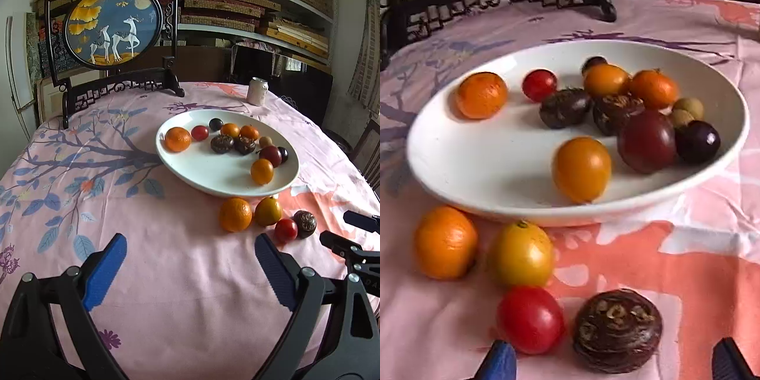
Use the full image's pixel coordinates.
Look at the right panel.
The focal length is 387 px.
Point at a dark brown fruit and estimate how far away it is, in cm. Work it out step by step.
Pixel: (617, 331)
Edges: (571, 331), (662, 331)
Size in pixels = 662 - 571 = 91 px
Actual size ≈ 4.0 cm
Depth = focal length · actual size / size in pixels = 387 · 4.0 / 91 = 17.0 cm
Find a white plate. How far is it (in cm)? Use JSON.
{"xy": [472, 178], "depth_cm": 25.9}
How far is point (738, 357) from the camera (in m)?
0.099
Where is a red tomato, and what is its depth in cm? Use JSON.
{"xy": [531, 320], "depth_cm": 16.7}
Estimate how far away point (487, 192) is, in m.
0.247
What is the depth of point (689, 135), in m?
0.240
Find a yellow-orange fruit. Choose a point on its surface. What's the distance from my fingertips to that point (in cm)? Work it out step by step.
Where the fingertips would meet: at (619, 354), depth ≈ 12.9 cm
Yellow-orange fruit: at (522, 254), depth ≈ 18.3 cm
Forward = object depth - fingertip depth = 18.3 - 12.9 = 5.4 cm
Right of the fingertips ≈ -4.6 cm
Down from the fingertips ≈ -3.3 cm
Straight-line distance = √(forward² + right² + down²) = √(5.4² + (-4.6)² + (-3.3)²) = 7.8 cm
